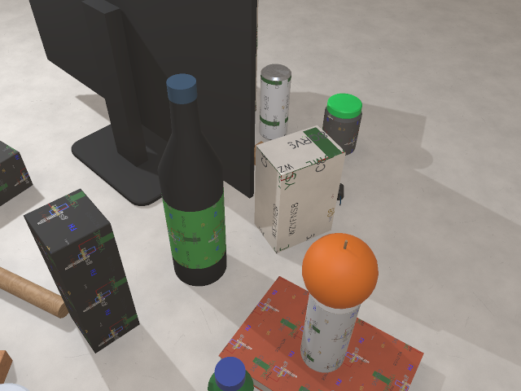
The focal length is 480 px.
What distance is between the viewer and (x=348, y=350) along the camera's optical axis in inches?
22.99

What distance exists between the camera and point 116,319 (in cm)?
58.7

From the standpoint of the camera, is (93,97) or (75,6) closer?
(75,6)

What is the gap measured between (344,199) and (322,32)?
1.979 ft

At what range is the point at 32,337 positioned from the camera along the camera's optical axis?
61.0 cm

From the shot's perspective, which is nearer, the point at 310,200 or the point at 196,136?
the point at 196,136

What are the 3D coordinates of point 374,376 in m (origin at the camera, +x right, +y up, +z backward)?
(0.133, -0.211, -0.561)

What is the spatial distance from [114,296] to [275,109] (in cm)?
44.5

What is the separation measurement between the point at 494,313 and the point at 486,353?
0.067m

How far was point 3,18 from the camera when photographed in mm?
1246

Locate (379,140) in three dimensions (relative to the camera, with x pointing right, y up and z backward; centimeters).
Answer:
(22.6, 10.4, -91.5)

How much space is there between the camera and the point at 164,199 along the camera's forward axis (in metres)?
0.575

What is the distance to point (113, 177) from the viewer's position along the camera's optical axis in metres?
0.810

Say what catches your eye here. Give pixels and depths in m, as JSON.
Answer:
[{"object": "monitor", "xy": [141, 74], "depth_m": 0.710}, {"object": "can", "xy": [274, 101], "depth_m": 0.843}]

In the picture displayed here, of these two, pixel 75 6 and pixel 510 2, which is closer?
pixel 75 6

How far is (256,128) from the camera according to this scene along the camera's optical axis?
3.064ft

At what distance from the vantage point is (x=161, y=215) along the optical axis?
0.765 meters

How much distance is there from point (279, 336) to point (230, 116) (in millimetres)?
280
